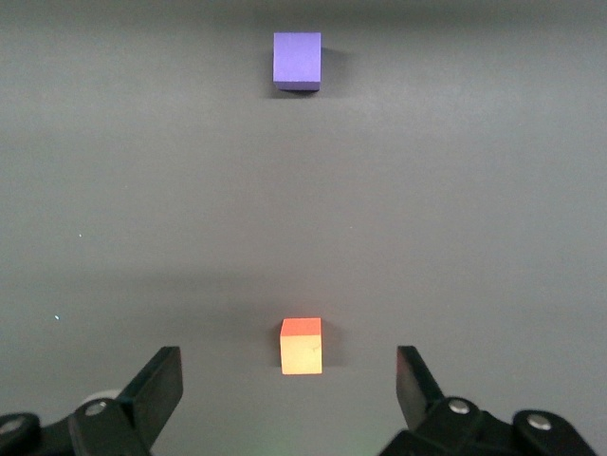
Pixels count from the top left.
From where the camera sits, does the spot at (302, 76) lie nearer than the spot at (502, 220)? Write 1 for yes and 0 for no. 1
How far are the spot at (190, 320) and the spot at (81, 237) from each other? 21.9 centimeters
Does the gap between the lens and the spot at (190, 320) exceed 30 centimeters? Write 1 for yes and 0 for no. 1
